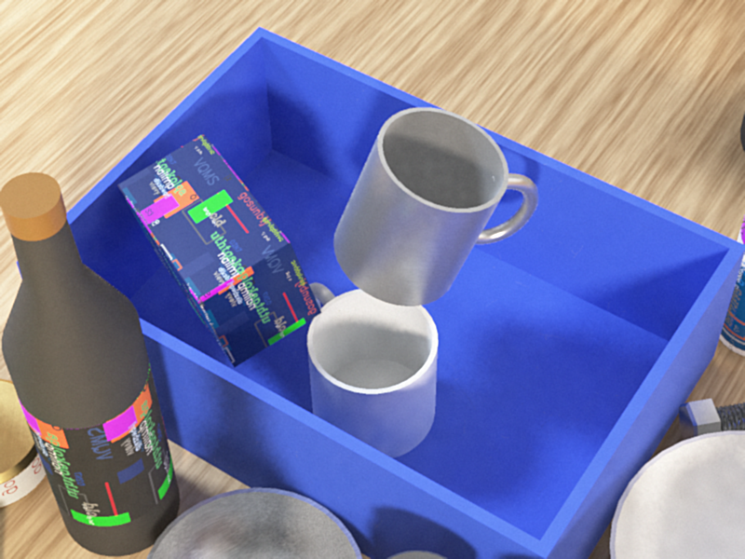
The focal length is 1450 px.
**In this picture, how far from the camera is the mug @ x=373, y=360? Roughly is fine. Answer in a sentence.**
The range from the camera to the mug @ x=373, y=360 is 1.00 meters.

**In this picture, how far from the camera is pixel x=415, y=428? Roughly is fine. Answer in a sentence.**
The range from the camera to pixel x=415, y=428 is 0.94 meters.

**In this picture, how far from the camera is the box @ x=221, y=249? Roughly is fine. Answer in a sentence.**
The range from the camera to the box @ x=221, y=249 is 0.89 meters.

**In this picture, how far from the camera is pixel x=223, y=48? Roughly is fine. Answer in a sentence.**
The range from the camera to pixel x=223, y=48 is 1.21 meters.

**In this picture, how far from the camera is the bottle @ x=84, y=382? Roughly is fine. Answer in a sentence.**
The range from the camera to the bottle @ x=84, y=382 is 0.77 meters.

